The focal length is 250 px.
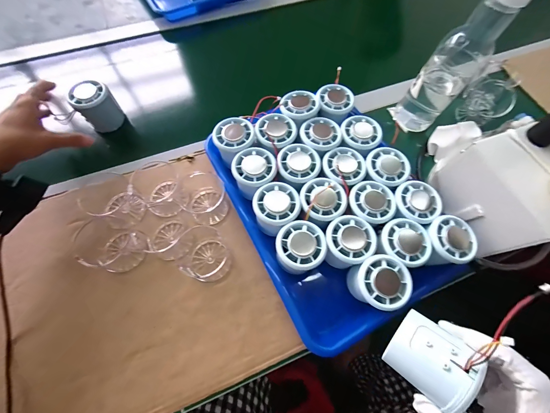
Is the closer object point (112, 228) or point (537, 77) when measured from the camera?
point (112, 228)

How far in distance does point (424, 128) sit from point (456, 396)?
0.39m

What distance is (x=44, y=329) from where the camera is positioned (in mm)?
298

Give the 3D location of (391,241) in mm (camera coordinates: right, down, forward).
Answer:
(136, 41, 293)

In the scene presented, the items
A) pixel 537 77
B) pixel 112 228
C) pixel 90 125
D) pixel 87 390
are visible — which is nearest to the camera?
pixel 87 390

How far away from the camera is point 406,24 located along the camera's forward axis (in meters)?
1.08

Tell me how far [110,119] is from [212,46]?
1.453ft

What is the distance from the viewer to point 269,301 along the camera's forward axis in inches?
12.43

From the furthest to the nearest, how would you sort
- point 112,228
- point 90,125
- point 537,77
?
point 537,77, point 90,125, point 112,228

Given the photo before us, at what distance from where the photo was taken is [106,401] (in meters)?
0.27

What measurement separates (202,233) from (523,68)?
78.1 cm

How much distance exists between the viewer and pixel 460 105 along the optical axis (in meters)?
0.44

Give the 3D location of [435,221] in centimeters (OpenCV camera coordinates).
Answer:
(19.3, 1.8, 30.0)

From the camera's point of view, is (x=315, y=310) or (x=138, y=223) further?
(x=138, y=223)

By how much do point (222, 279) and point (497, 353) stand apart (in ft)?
0.88

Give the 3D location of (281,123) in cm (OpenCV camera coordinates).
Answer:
(0.9, -11.8, 35.3)

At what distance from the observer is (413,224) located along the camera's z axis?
29.9 centimetres

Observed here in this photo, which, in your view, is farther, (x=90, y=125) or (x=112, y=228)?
(x=90, y=125)

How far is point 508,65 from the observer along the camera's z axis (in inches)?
22.87

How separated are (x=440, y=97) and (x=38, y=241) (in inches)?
23.55

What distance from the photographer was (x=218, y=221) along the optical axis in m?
0.35

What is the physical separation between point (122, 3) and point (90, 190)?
0.52 m

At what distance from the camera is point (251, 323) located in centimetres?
30.5
